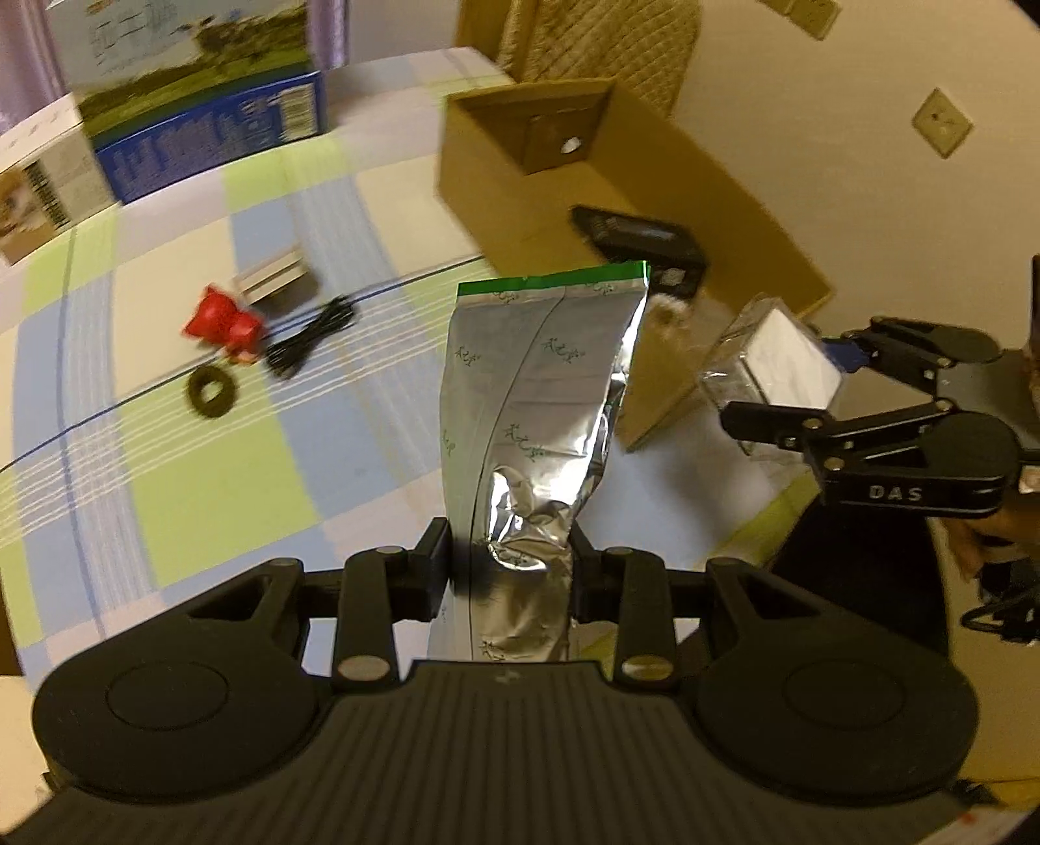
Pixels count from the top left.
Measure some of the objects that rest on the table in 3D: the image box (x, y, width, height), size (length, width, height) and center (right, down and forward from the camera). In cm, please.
- red figurine: [183, 285, 81, 78]; [6.2, 4.0, 3.9]; [-23.8, -7.4, 33.8] cm

